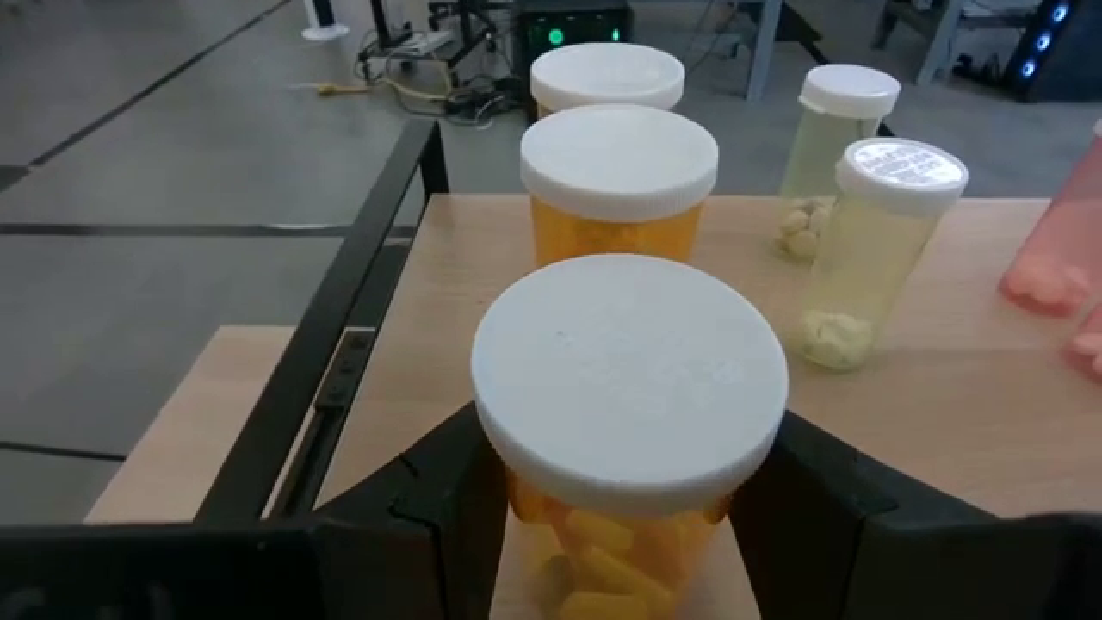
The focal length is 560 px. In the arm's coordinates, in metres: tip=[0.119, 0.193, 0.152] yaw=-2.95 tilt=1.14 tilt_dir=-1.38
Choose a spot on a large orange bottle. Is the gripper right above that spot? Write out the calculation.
Large orange bottle: pixel (624, 438)
Going straight down, the gripper lands at: (608, 412)
Offset right in the image ≈ -0.002 m
Offset up in the image ≈ -0.025 m
Image right, in the arm's axes = (cos(yaw), sin(yaw)) = (cos(-2.95), sin(-2.95)) = (-0.982, -0.190)
Image up, in the arm's axes = (-sin(yaw), cos(yaw)) = (0.190, -0.982)
Move = offset right × image right + offset up × image up = -0.002 × (-0.982, -0.190) + (-0.025) × (0.190, -0.982) = (-0.003, 0.025) m
Target = tip + move = (0.119, 0.193) + (-0.003, 0.025) = (0.116, 0.218) m
Length of the move = √((-0.003)² + 0.025²) = 0.025 m
Lined up (within 0.02 m)? 0.025 ≥ 0.02, so no
